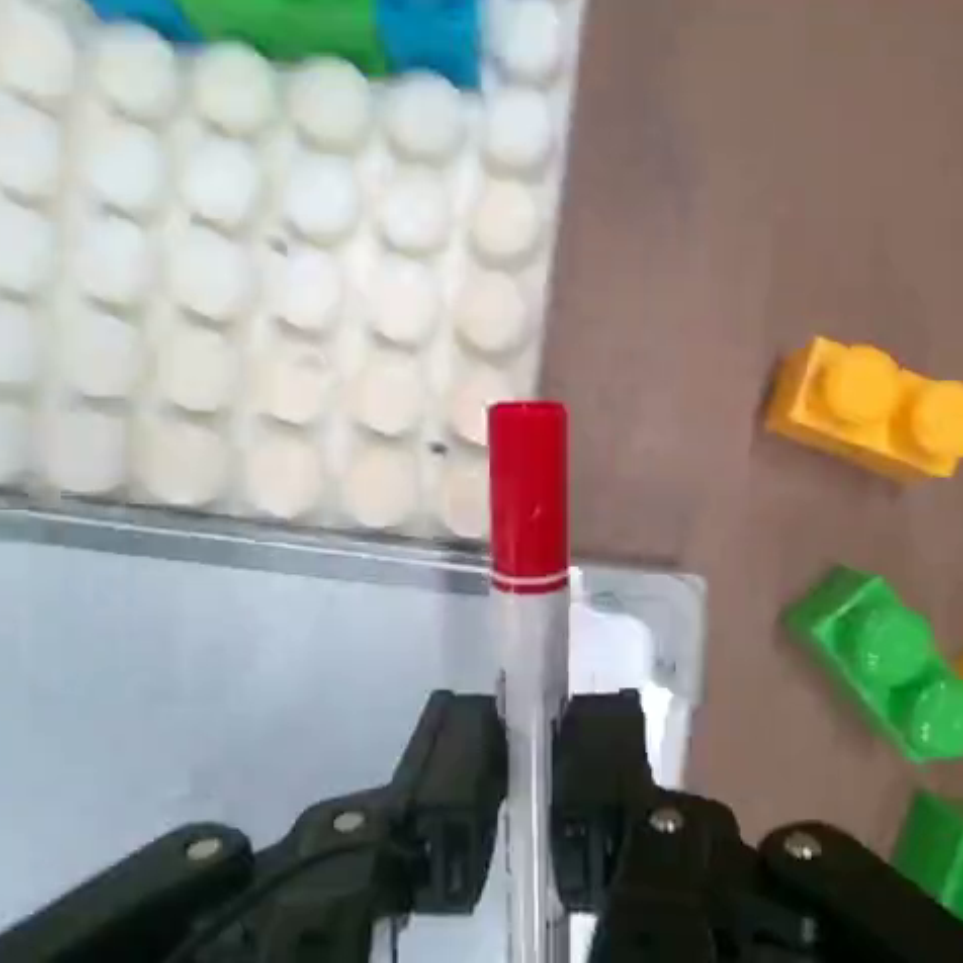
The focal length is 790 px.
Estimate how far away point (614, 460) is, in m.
0.30
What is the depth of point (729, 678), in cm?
30.3
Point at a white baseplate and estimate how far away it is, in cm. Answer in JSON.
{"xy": [177, 338], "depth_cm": 25.1}
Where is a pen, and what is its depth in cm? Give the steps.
Location: (529, 500)
Edges: (500, 683), (567, 682)
Span in the image = sqrt((567 - 500)^2 + (683 - 682)^2) = 67 px
Physical span ≈ 1.2 cm
Distance = focal length * physical span / span in the image = 790 * 1.2 / 67 = 14.1 cm
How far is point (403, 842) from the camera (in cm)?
10.5
